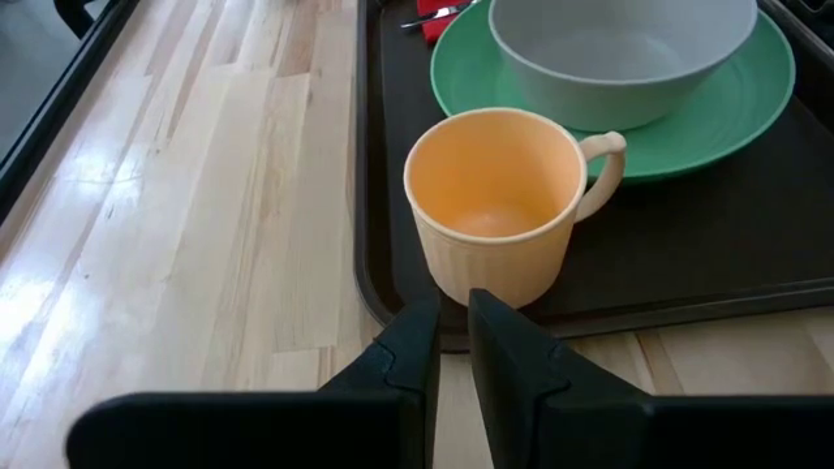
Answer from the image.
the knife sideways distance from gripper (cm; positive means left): 2.5
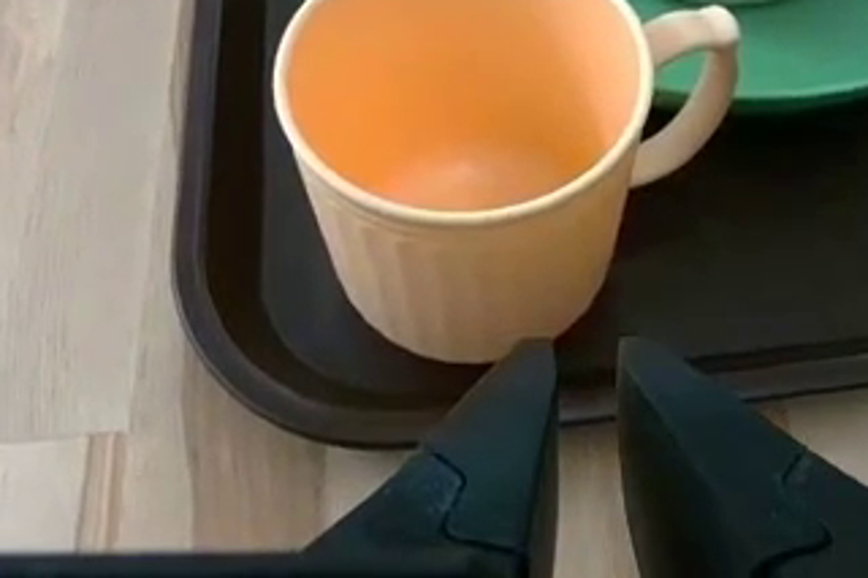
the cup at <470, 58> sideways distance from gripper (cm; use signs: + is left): 2.3
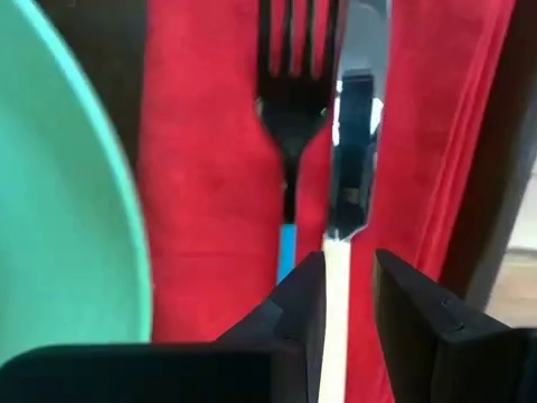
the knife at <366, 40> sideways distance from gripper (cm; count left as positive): -0.8
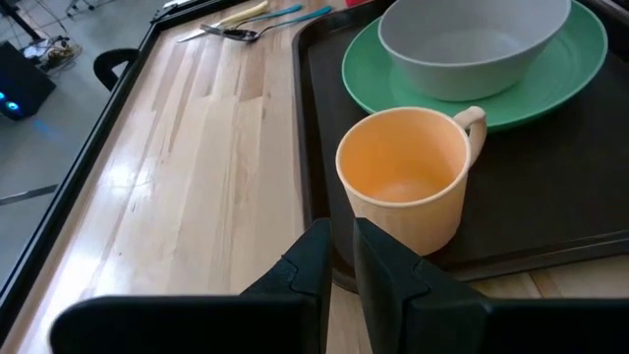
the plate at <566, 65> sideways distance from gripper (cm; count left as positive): -23.8
